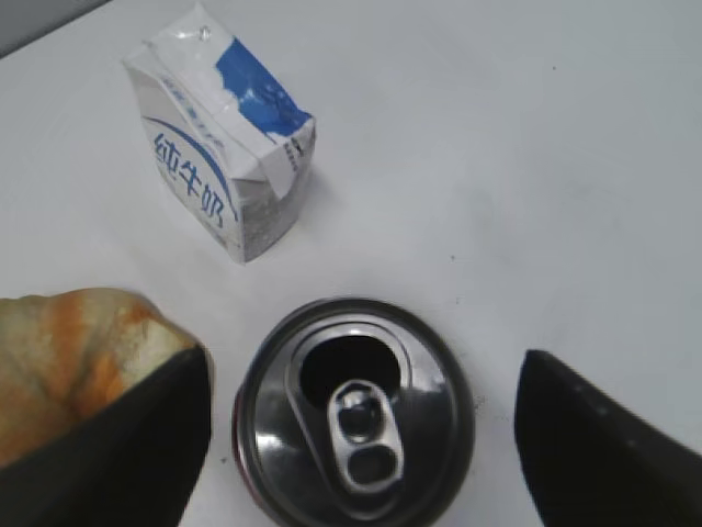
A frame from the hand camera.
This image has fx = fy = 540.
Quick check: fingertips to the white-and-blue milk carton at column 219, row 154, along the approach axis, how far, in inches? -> 3.3 in
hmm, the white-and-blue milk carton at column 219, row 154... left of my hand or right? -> left
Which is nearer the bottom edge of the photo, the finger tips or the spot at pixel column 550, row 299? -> the finger tips
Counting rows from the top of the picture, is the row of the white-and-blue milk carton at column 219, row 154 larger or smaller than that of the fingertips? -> smaller
